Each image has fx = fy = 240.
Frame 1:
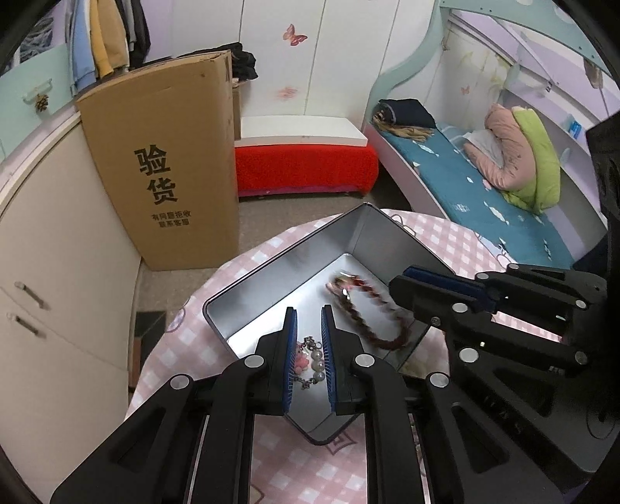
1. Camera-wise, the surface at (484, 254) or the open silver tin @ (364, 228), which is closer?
The open silver tin @ (364, 228)
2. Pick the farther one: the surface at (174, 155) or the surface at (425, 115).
The surface at (425, 115)
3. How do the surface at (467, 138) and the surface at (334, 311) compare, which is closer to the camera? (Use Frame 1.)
The surface at (334, 311)
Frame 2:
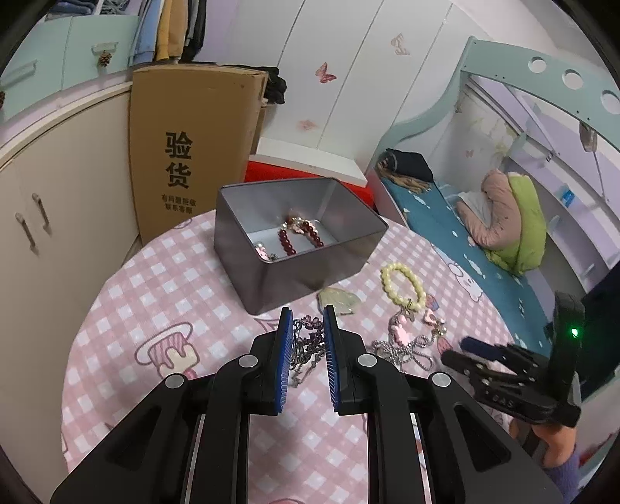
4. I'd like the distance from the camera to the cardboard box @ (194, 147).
Approximately 675 mm
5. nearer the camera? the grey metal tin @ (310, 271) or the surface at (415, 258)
The grey metal tin @ (310, 271)
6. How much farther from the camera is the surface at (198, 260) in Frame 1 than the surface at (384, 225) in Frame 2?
735 mm
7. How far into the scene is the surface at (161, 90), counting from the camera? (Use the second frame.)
Approximately 503 mm
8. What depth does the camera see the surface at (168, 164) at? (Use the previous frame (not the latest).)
Approximately 586 mm
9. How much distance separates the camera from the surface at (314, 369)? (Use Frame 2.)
Approximately 178 mm
